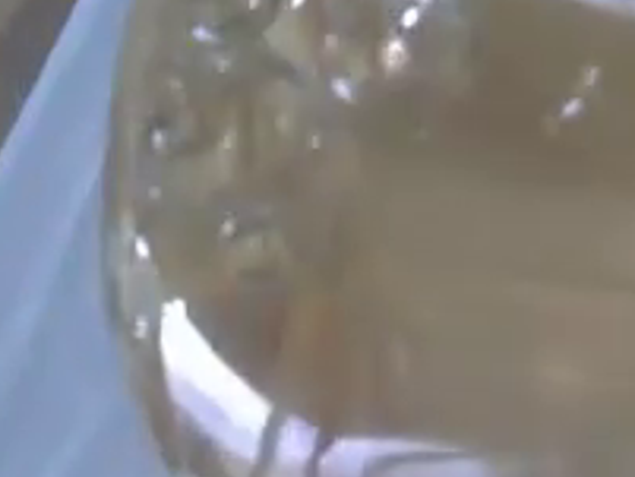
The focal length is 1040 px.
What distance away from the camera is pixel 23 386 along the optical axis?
0.811 ft

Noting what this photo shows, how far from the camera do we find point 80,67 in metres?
0.256

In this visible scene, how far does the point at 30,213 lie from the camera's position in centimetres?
24.8

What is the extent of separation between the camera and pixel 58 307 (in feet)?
0.812

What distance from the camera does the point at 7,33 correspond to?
534 millimetres
